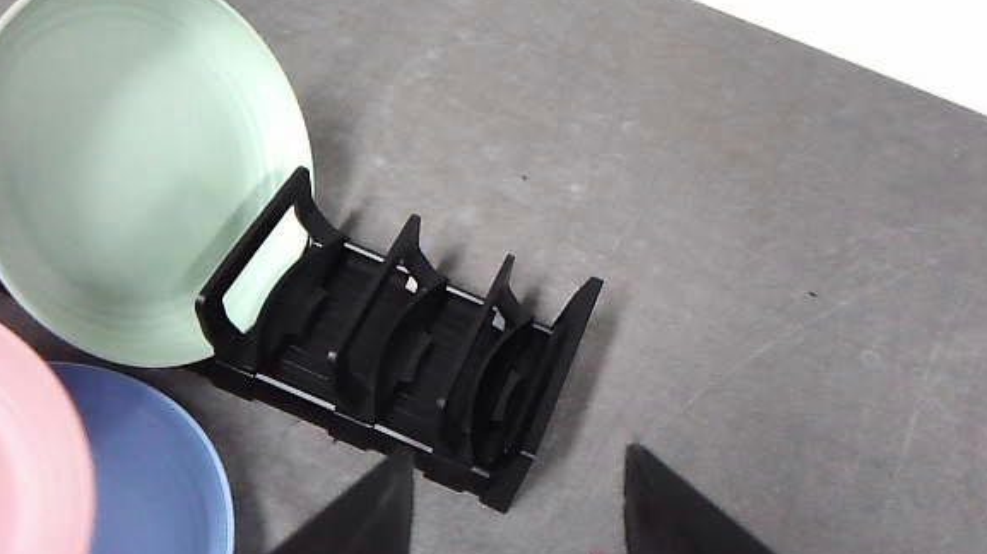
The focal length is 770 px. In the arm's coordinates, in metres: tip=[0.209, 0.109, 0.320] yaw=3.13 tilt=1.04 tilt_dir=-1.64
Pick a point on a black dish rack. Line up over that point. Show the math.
Black dish rack: at (407, 351)
Where the gripper would land: below the picture
Offset right in the picture ≈ -0.032 m
Offset up in the picture ≈ 0.198 m
Picture right, in the arm's axes = (cos(yaw), sin(yaw)) = (cos(3.13), sin(3.13)) = (-1.000, 0.012)
Picture up, in the arm's axes = (-sin(yaw), cos(yaw)) = (-0.012, -1.000)
Move = offset right · picture right + offset up · picture up = -0.032 · (-1.000, 0.012) + 0.198 · (-0.012, -1.000) = (0.030, -0.198) m
Target = tip + move = (0.209, 0.109) + (0.030, -0.198) = (0.239, -0.089) m
Distance to move = √(0.030² + (-0.198)²) = 0.200 m
Lined up before the move (within 0.02 m)? 0.200 ≥ 0.02, so no
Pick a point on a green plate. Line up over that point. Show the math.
Green plate: at (120, 153)
Where the gripper would land: below the picture
Offset right in the picture ≈ -0.184 m
Offset up in the picture ≈ 0.242 m
Picture right, in the arm's axes = (cos(yaw), sin(yaw)) = (cos(3.13), sin(3.13)) = (-1.000, 0.012)
Picture up, in the arm's axes = (-sin(yaw), cos(yaw)) = (-0.012, -1.000)
Move = offset right · picture right + offset up · picture up = -0.184 · (-1.000, 0.012) + 0.242 · (-0.012, -1.000) = (0.181, -0.244) m
Target = tip + move = (0.209, 0.109) + (0.181, -0.244) = (0.390, -0.135) m
Distance to move = √(0.181² + (-0.244)²) = 0.304 m
Lined up before the move (within 0.02 m)? 0.304 ≥ 0.02, so no
